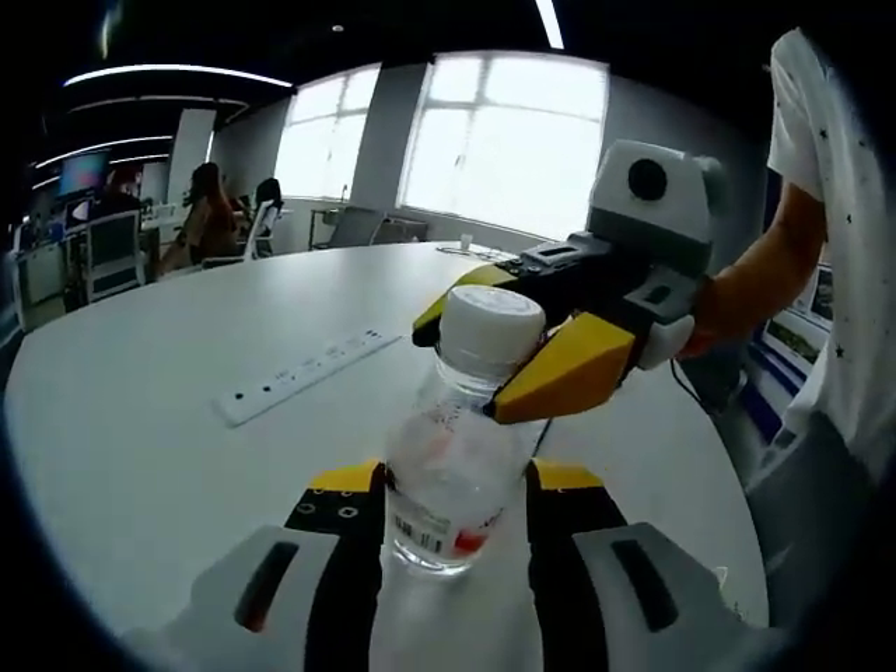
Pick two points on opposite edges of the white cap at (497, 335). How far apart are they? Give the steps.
True span ≈ 3.0 cm
Edge pixels: (441, 321), (536, 345)
Span in pixels = √((536 − 441)² + (345 − 321)²) = 98 px
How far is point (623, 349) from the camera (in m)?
0.086
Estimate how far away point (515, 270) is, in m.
0.131
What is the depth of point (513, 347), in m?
0.086
